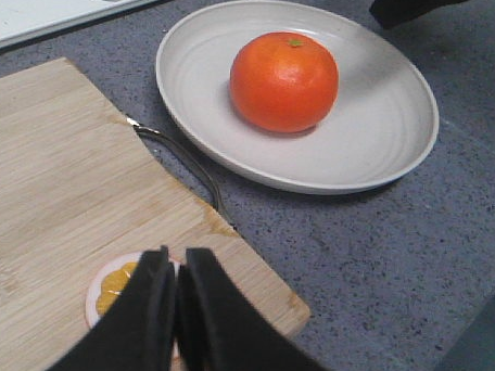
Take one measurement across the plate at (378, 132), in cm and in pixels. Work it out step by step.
Real span ≈ 19.5 cm
Opposite edges: (155, 62), (437, 133)
Apparent span = sqrt((437 - 155)^2 + (133 - 62)^2) = 291 px
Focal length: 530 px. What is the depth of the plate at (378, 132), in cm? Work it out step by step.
Depth = focal length * real span / apparent span = 530 * 19.5 / 291 = 35.5 cm
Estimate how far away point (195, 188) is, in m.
0.330
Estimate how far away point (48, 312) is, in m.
0.251
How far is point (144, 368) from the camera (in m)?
0.072
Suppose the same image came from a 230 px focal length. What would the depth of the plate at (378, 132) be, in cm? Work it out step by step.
Depth = focal length * real span / apparent span = 230 * 19.5 / 291 = 15.4 cm
